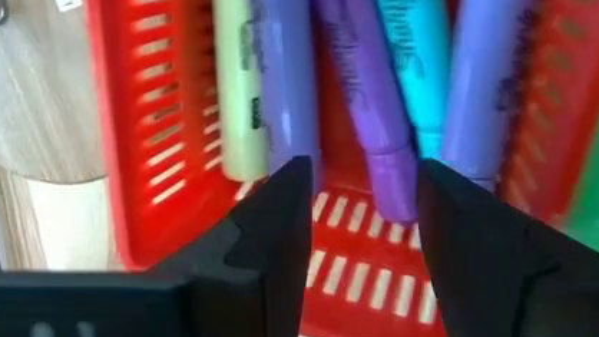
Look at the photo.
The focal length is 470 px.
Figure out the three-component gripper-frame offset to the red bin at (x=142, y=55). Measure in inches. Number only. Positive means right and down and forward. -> -2.5, -0.9, +1.1
